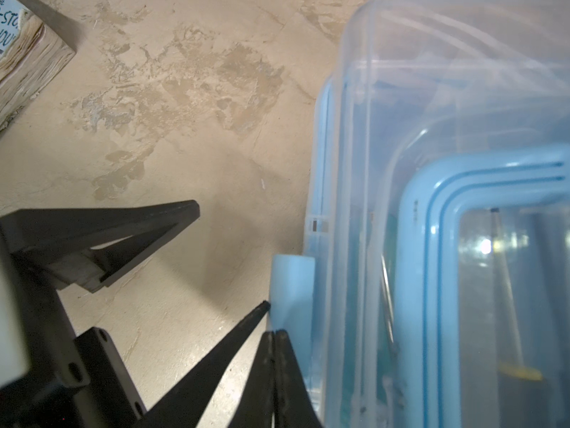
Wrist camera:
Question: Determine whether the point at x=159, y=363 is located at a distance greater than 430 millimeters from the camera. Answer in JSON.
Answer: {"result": false}

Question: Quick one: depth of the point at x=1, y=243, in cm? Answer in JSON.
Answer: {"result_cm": 8.8}

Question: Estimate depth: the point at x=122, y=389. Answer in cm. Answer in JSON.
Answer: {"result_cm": 11.0}

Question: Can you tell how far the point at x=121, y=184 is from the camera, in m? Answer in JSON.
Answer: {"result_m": 0.233}

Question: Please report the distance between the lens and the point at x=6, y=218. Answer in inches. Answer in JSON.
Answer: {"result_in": 3.6}

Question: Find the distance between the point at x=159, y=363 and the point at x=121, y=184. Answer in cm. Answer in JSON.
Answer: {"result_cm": 16.0}

